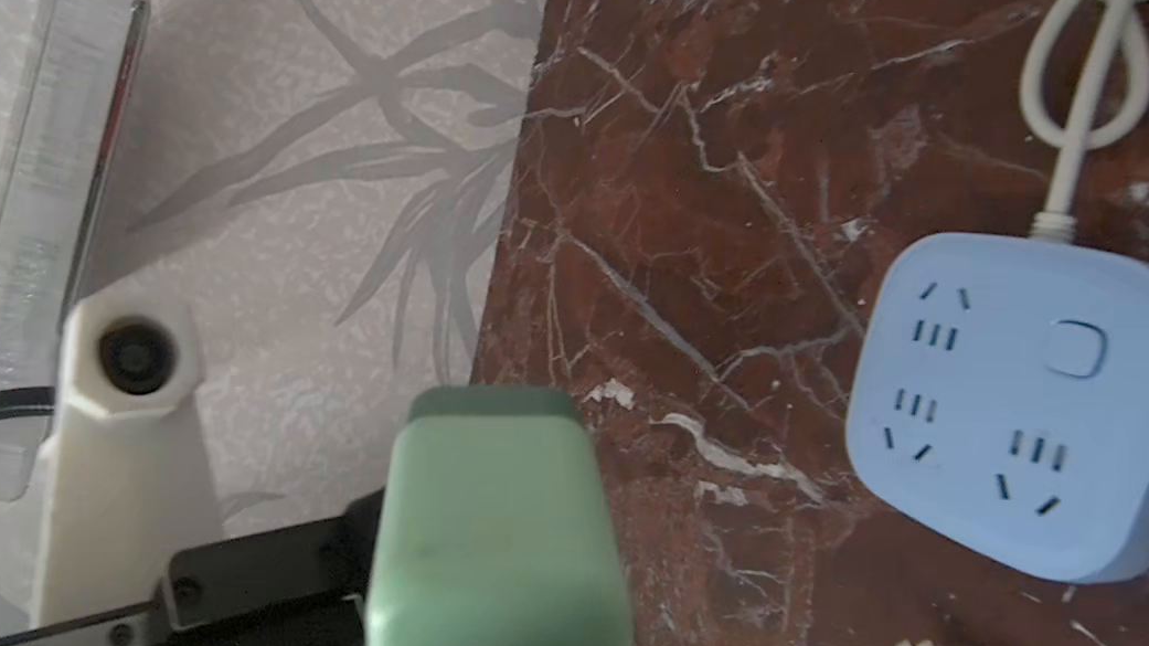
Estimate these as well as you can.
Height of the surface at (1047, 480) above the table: 3.1 centimeters
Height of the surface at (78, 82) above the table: 35.3 centimeters
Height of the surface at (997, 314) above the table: 3.1 centimeters
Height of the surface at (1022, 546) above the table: 3.1 centimeters
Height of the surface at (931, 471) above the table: 3.0 centimeters
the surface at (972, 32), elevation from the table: 0.0 centimeters
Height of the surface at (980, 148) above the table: 0.0 centimeters
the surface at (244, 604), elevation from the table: 25.3 centimeters
